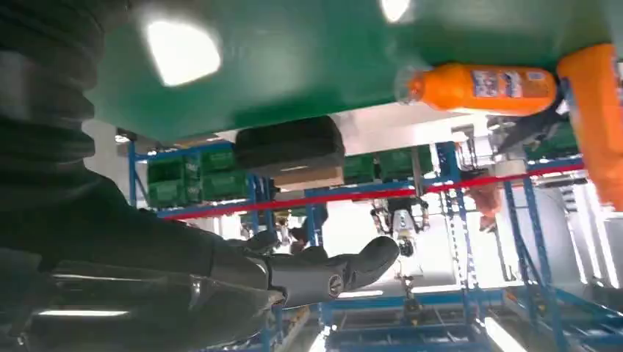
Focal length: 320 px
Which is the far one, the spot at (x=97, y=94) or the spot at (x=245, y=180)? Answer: The spot at (x=245, y=180)
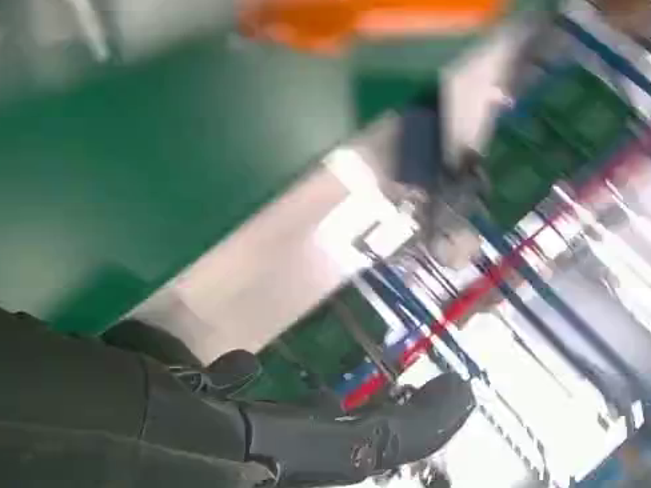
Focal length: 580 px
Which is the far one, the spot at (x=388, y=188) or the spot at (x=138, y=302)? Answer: The spot at (x=388, y=188)
